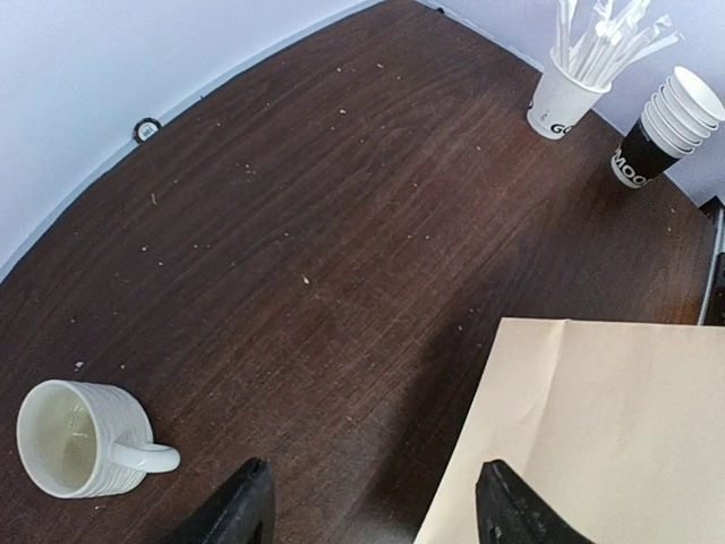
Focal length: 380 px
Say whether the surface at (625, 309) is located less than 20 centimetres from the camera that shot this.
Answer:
Nope.
